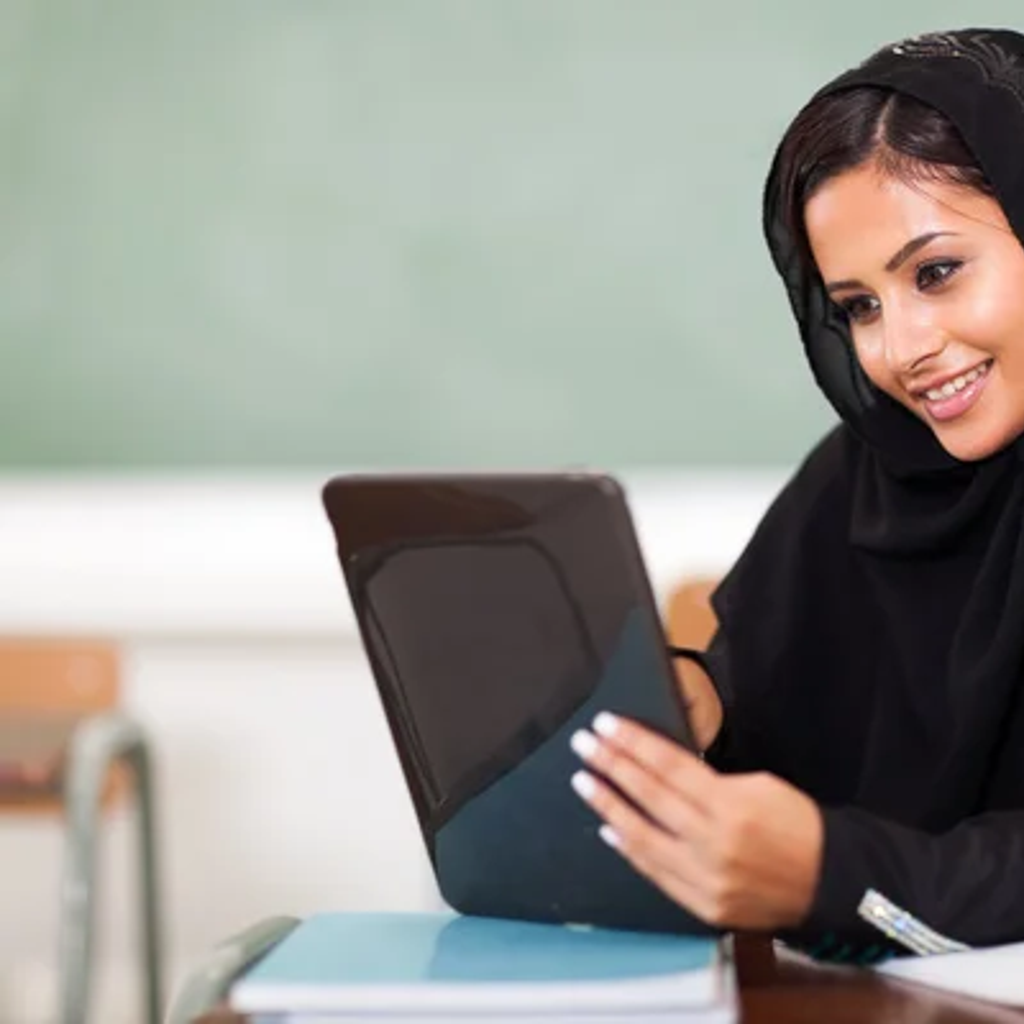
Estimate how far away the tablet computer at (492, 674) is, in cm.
203.4
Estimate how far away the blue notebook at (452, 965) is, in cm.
193.3
